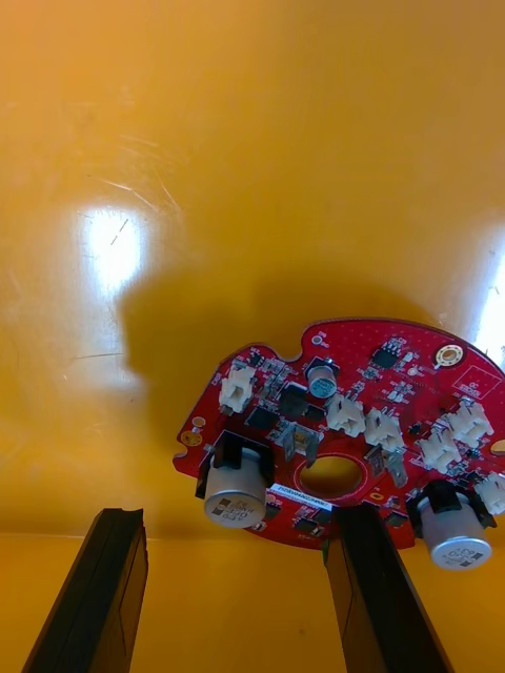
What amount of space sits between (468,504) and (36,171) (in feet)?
0.465

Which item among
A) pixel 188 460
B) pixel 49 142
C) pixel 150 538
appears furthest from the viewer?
pixel 150 538

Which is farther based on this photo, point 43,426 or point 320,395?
point 43,426

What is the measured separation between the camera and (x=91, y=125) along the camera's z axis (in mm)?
90

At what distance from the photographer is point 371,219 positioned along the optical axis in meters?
0.099

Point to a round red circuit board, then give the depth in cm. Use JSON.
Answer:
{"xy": [340, 429], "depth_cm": 10.9}

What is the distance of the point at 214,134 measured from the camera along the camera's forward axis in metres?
0.091

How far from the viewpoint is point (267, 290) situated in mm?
106

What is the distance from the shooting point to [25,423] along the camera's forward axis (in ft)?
0.395

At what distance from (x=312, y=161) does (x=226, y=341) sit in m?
0.049

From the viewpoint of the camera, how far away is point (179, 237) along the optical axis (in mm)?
100

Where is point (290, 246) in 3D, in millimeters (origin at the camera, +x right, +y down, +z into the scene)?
(12, -19, 101)

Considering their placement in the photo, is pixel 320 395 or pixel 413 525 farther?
pixel 413 525

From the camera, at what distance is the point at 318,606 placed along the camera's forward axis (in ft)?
0.418

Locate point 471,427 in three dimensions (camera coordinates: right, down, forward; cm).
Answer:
(5.7, 2.5, 10.2)

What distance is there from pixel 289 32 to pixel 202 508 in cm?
13.3

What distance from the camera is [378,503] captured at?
4.95 inches

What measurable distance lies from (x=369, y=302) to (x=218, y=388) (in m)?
0.045
